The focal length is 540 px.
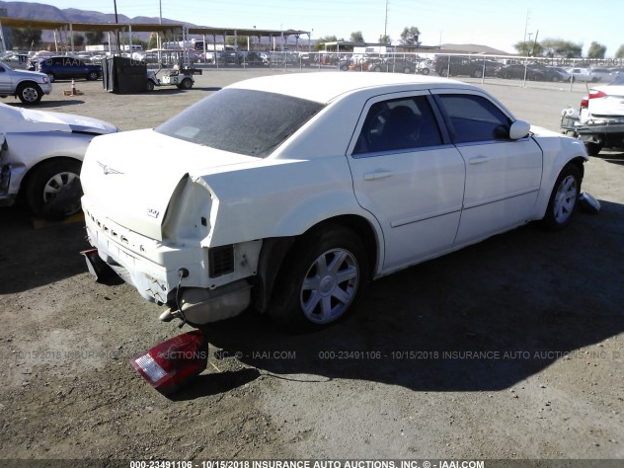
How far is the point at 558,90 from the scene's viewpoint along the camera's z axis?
26107 mm

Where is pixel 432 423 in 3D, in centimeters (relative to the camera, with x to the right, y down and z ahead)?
(66, 104, 297)

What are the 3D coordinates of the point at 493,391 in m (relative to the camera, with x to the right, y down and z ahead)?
(1.09, 0.95, 3.25)

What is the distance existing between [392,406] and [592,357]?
1.53m

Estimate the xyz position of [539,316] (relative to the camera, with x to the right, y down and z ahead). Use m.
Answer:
(1.74, 0.63, 4.14)

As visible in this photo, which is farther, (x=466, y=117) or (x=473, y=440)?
(x=466, y=117)

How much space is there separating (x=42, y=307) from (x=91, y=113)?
13541mm

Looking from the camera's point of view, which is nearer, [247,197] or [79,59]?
[247,197]

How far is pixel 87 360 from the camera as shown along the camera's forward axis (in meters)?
3.48

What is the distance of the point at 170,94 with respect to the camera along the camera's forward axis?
23.1 metres

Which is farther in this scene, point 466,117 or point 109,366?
point 466,117

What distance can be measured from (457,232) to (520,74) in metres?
29.6

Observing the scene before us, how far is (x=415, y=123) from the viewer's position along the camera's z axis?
4209 millimetres

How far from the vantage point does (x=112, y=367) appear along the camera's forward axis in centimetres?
341

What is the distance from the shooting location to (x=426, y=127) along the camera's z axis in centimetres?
427

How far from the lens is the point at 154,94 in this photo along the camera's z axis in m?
22.8

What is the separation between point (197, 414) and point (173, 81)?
24590 millimetres

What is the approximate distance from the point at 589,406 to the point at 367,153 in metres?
2.11

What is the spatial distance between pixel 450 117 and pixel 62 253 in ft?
12.5

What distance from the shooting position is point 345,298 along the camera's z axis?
3.89 metres

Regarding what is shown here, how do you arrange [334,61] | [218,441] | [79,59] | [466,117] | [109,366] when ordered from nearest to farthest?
[218,441], [109,366], [466,117], [79,59], [334,61]

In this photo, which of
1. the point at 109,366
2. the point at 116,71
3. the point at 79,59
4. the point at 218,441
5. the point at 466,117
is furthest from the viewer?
the point at 79,59

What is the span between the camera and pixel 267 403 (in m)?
3.10
